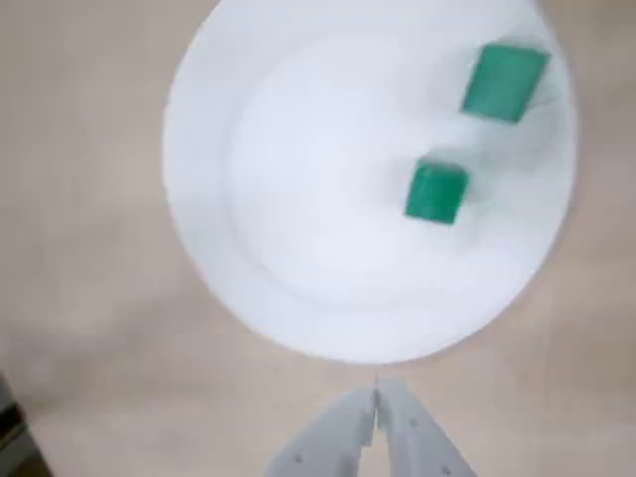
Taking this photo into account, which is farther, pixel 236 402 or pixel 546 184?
pixel 236 402

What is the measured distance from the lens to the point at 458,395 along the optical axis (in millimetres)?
200

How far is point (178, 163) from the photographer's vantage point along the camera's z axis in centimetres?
18.4

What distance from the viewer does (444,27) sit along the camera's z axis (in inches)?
5.58

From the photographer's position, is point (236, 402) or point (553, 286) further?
point (236, 402)

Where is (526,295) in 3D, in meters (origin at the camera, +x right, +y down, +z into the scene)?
(0.119, 0.017, 0.174)

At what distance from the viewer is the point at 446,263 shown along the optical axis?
0.171m

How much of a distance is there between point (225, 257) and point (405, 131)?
113 millimetres

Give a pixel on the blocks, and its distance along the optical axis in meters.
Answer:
(435, 193), 0.149 meters

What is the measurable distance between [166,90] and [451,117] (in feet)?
0.471

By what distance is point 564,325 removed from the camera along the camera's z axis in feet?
0.579

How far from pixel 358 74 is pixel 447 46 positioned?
0.122 ft

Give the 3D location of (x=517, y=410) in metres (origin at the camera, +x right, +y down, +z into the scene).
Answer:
(0.130, 0.086, 0.198)

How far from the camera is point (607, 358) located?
0.587ft

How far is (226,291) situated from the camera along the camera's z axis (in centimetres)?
20.1

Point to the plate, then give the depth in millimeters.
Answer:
[298,198], 176 millimeters

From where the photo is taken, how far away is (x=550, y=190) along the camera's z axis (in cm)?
15.4

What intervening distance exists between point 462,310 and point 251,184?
125mm
